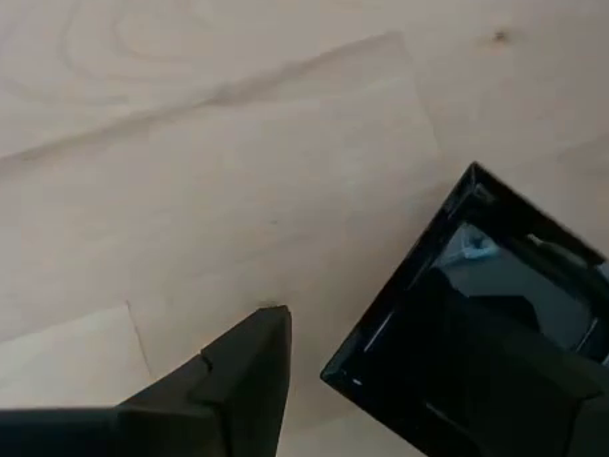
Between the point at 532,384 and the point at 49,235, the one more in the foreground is the point at 532,384.
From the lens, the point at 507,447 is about 0.07 m away.
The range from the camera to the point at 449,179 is 0.12 m.
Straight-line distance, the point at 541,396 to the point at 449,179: 0.07 m.
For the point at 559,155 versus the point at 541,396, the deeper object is the point at 559,155.
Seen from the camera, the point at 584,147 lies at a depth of 0.12 m.
